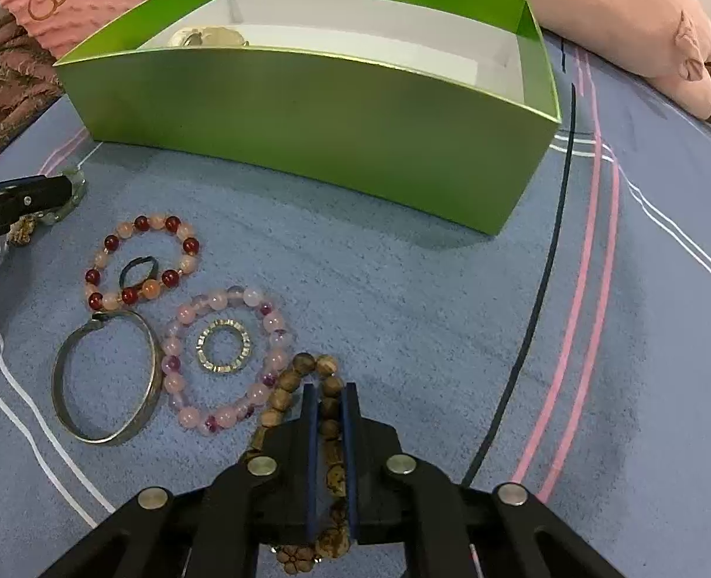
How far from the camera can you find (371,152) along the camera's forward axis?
146 millimetres

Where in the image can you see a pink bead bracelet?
(225, 417)

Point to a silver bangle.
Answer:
[105, 379]

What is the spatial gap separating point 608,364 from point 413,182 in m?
0.13

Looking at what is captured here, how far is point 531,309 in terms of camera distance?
5.88 inches

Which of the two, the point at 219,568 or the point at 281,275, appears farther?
the point at 281,275

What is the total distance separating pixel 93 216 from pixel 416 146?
175mm

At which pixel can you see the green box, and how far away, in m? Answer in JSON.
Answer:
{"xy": [313, 115], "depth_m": 0.137}

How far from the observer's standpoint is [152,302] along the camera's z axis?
14.2 centimetres

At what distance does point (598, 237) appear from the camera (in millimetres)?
171

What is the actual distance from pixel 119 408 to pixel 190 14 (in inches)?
12.27

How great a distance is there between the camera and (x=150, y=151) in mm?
186

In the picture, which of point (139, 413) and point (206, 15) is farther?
point (206, 15)

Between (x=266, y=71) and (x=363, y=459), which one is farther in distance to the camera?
(x=266, y=71)

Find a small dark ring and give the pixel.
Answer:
(137, 271)

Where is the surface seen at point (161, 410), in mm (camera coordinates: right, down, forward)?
(-75, 47, 121)

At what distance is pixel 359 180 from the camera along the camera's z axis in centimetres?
16.4

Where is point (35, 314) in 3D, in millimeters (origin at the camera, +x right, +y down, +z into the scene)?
(-167, 11, 133)

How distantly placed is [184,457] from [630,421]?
19.5 cm

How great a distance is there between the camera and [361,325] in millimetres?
142

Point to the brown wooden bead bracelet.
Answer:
(294,380)

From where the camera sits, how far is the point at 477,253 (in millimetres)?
161
